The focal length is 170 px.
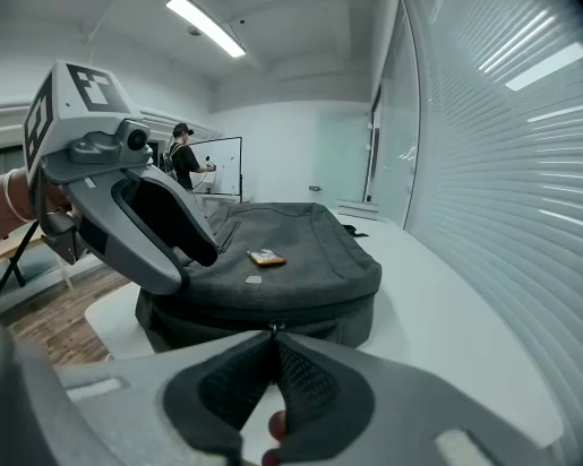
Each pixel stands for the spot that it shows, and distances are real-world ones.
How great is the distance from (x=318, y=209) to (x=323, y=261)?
0.232 meters

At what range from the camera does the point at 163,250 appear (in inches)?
3.45

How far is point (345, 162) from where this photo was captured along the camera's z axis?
105.62 inches

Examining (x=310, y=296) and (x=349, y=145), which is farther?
(x=349, y=145)

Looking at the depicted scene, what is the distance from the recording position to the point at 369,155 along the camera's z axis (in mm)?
2545

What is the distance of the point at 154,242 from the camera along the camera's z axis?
3.33 inches

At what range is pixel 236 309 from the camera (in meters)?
0.108

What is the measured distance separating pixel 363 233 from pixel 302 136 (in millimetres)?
2746

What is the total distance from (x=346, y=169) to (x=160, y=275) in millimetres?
3001

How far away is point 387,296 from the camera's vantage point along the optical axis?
24.2 cm

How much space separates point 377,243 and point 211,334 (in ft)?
1.731

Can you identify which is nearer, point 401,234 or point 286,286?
point 286,286

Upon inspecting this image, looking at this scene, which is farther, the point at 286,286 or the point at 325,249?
the point at 325,249

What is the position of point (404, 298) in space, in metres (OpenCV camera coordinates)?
(0.186, 0.102, 0.241)

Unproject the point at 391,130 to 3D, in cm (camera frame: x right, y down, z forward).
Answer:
(83.8, -86.0, 123.5)

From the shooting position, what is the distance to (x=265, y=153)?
10.021 feet

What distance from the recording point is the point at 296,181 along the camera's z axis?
118.30 inches

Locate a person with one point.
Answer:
(183, 158)
